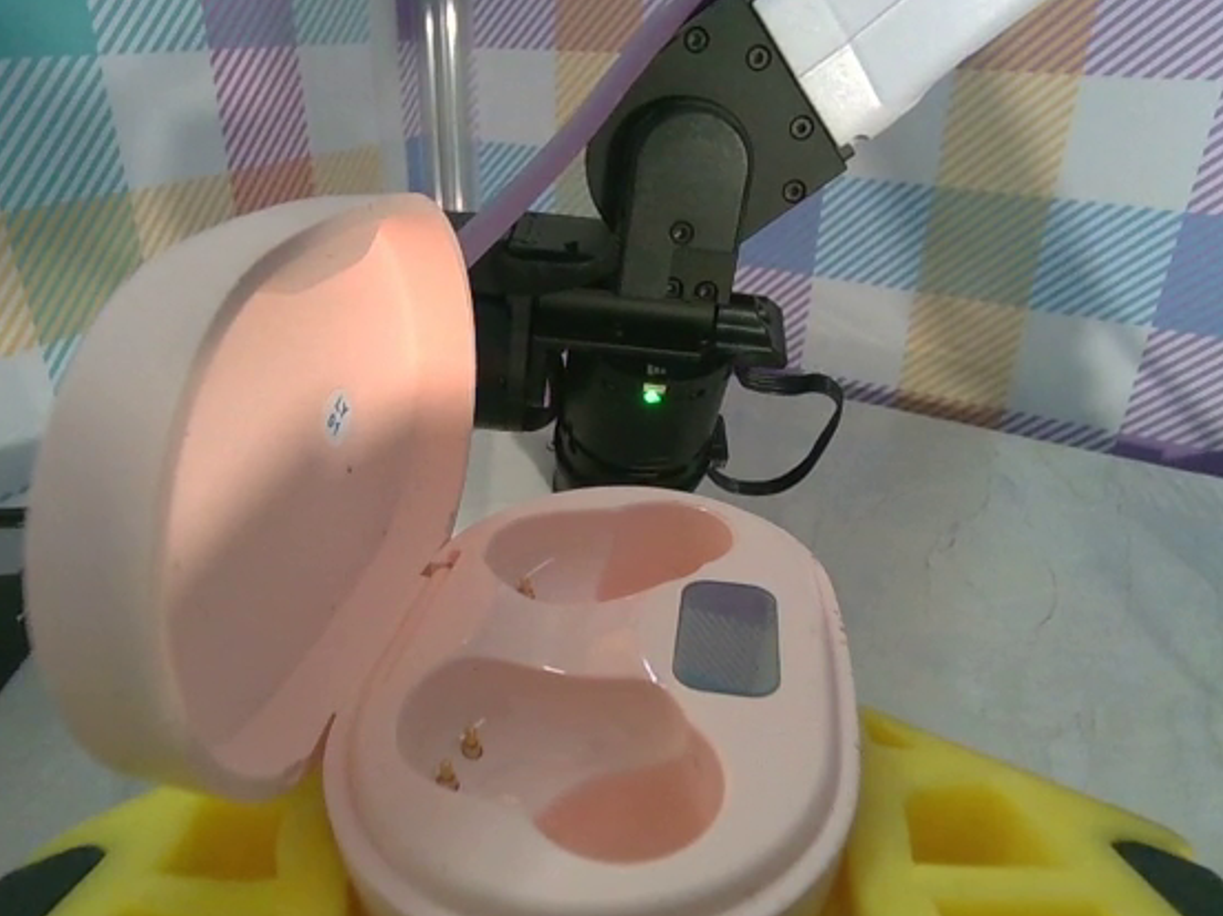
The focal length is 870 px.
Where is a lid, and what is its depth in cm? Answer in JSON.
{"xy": [251, 467], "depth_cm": 6.8}
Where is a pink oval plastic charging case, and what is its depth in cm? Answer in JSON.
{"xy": [576, 715], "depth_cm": 6.6}
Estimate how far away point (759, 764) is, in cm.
5.9
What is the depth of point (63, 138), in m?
0.557
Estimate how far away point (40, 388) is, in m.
0.577
